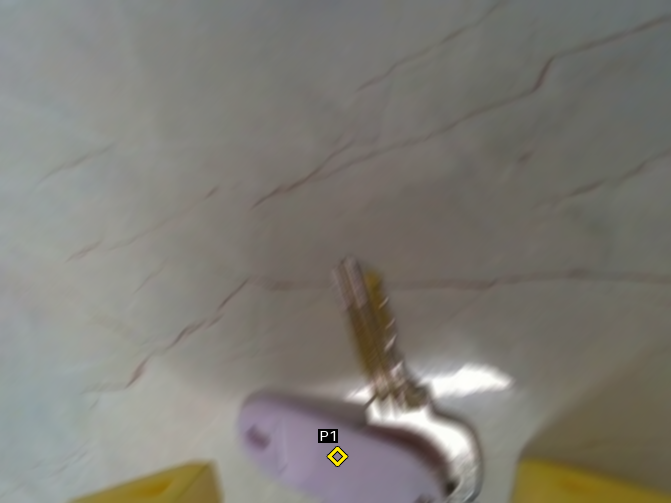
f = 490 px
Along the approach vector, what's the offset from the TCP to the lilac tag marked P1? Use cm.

1.2

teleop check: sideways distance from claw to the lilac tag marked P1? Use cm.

0.5 left

